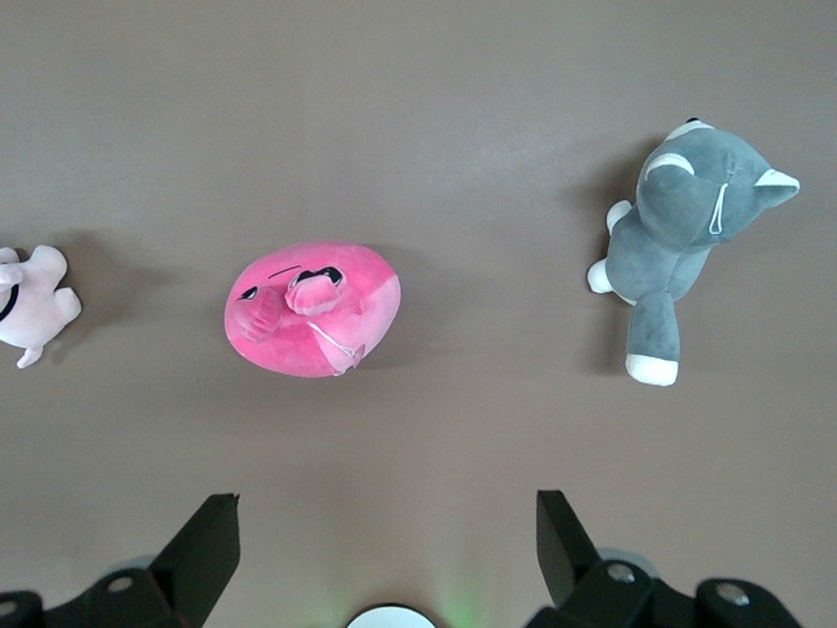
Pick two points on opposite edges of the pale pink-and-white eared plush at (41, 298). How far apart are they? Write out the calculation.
True size: about 13.8 cm
Opposite edges: (41, 245), (41, 356)
Size in the image = 356 - 245 = 111 px
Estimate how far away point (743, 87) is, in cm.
57.6
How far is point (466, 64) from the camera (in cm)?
57.5
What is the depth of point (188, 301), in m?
0.630
